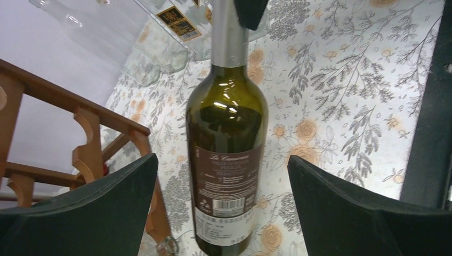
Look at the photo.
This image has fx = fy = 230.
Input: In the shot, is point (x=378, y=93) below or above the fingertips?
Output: above
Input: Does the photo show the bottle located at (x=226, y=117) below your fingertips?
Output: no
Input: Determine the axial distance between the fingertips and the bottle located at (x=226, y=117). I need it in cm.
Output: 3.5
